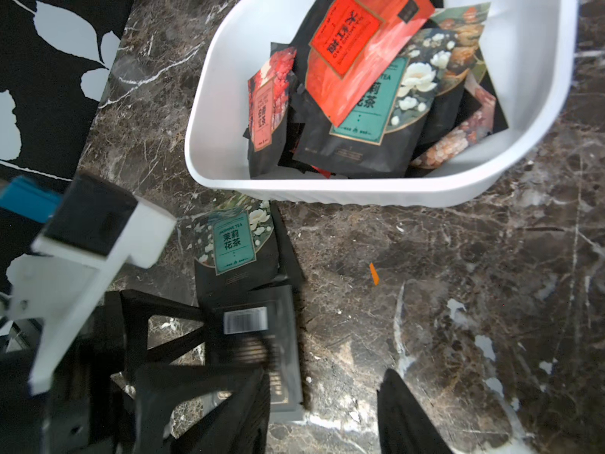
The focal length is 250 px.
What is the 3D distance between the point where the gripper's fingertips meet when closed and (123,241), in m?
0.100

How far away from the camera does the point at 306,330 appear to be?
0.200 meters

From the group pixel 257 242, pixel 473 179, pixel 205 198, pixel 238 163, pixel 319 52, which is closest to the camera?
pixel 473 179

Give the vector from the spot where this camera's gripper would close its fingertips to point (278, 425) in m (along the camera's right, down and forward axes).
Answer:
(-0.025, 0.089, 0.100)

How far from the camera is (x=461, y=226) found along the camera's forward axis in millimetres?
160

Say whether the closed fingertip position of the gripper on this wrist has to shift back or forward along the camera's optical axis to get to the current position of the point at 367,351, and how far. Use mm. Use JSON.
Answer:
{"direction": "forward", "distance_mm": 79}

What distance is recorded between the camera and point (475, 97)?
14.9cm

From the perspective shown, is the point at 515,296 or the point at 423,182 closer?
the point at 423,182

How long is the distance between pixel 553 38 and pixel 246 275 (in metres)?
0.229

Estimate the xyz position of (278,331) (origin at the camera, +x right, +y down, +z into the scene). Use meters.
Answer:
(-0.019, 0.078, 0.201)

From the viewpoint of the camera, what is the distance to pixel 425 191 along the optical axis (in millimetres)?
116

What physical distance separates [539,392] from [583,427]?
0.020m

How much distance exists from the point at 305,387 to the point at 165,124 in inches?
14.52

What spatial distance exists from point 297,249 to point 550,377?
17.5 centimetres

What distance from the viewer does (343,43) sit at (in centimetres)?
16.5

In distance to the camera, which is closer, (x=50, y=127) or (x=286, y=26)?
(x=286, y=26)

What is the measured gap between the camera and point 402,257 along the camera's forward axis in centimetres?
17.5

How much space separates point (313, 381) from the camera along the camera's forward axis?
187 mm

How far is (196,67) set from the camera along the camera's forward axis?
0.372 m

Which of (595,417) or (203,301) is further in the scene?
(203,301)

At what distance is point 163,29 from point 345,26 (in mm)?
431

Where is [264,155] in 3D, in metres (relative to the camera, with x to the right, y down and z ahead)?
(-0.032, -0.057, 0.224)

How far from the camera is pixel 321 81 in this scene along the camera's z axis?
174mm

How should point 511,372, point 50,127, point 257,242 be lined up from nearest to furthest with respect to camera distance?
point 511,372 → point 257,242 → point 50,127

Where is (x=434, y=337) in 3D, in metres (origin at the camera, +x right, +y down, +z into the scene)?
(0.084, 0.065, 0.154)

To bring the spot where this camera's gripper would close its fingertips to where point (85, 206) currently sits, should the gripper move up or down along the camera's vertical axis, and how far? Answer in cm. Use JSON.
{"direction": "up", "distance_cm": 6.1}

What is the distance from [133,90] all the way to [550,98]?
1.814 ft
